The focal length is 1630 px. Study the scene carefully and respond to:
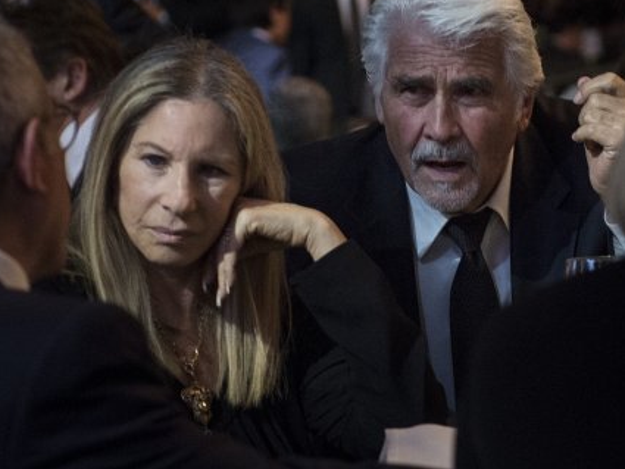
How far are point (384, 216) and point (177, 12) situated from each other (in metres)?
4.42

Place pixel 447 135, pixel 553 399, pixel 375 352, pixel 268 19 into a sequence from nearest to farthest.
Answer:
pixel 553 399 < pixel 375 352 < pixel 447 135 < pixel 268 19

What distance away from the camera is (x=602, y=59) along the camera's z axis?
32.2 feet

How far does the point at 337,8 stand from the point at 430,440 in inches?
233

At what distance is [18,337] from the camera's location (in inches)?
66.4

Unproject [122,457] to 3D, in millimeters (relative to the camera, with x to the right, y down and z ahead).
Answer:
(-200, 236, 1733)

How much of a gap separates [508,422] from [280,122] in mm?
3806

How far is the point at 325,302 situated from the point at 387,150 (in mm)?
687

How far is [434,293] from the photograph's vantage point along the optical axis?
3033mm

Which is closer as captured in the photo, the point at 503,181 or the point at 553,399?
the point at 553,399

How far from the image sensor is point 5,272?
1858 mm

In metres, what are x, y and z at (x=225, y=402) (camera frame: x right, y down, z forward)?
(-0.14, 0.27, 2.62)

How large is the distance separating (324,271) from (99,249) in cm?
37

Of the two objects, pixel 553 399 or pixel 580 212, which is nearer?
pixel 553 399

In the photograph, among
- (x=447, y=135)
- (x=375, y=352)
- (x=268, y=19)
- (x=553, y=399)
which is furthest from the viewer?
(x=268, y=19)

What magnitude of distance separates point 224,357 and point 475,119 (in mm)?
760

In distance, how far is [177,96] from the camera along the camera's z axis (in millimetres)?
2721

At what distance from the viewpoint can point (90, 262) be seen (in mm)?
2656

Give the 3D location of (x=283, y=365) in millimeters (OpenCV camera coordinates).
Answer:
(-48, 214, 2684)

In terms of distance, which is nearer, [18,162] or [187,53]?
[18,162]

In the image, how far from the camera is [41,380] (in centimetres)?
166

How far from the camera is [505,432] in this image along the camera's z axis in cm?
166

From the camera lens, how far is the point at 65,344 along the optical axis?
5.51 feet
